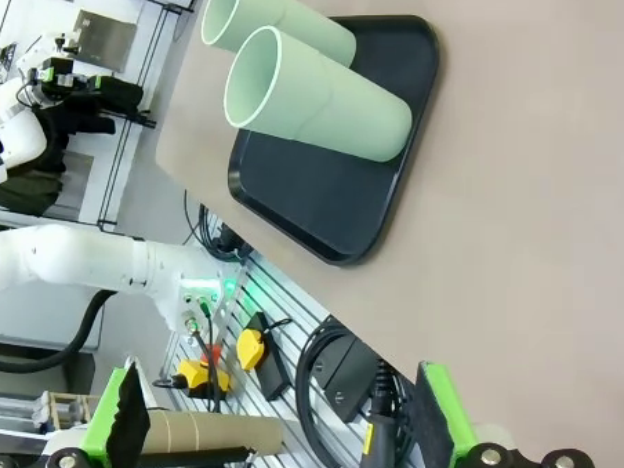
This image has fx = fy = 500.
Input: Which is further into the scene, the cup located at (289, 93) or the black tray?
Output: the black tray
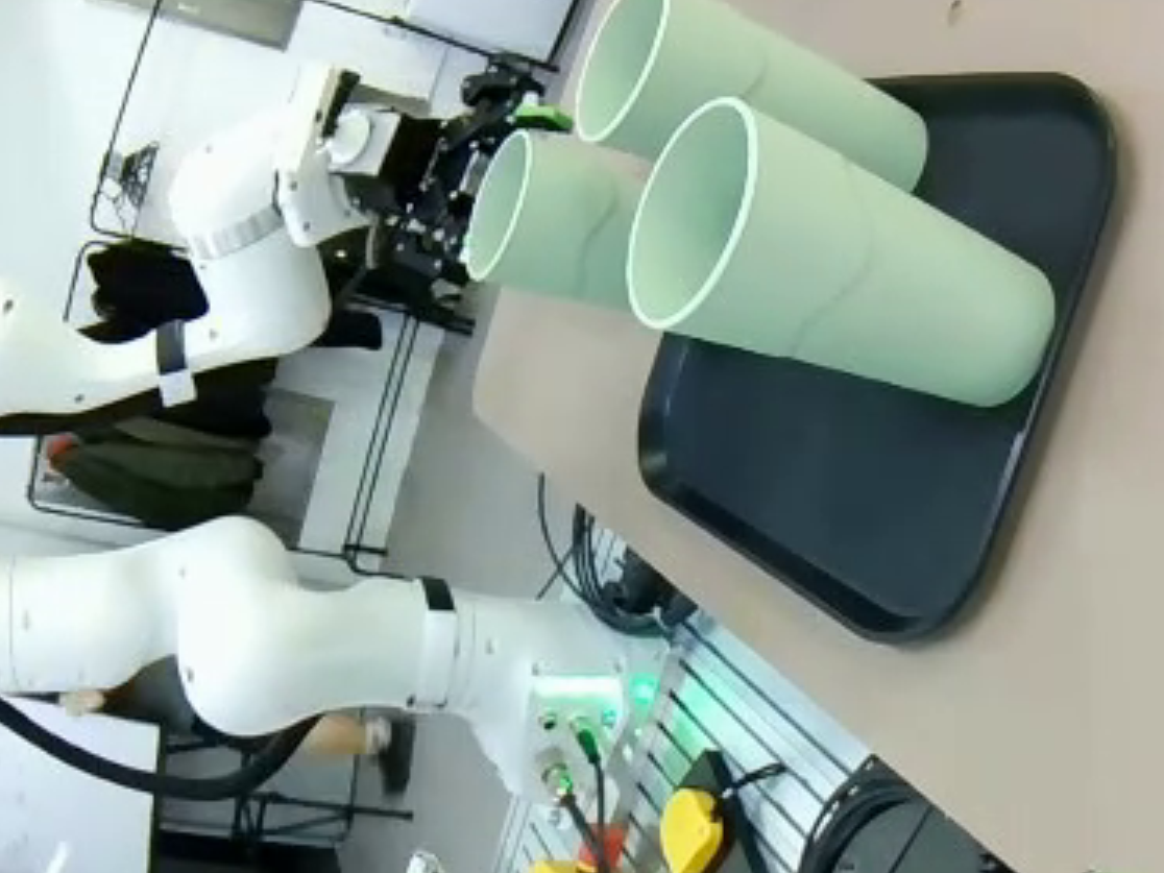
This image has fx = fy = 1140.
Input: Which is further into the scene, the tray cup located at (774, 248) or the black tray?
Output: the black tray
